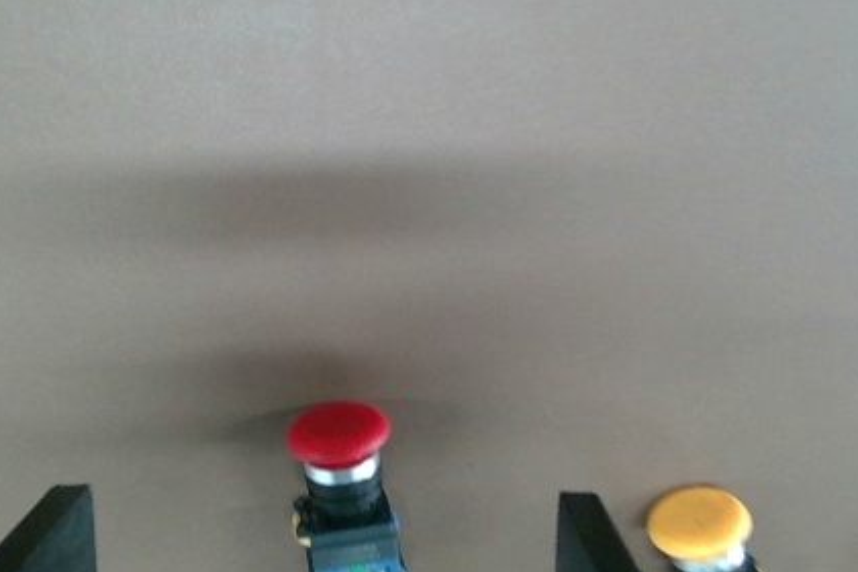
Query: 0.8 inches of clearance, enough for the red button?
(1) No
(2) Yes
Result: 1
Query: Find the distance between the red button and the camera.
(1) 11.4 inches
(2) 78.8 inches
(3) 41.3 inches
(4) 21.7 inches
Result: 1
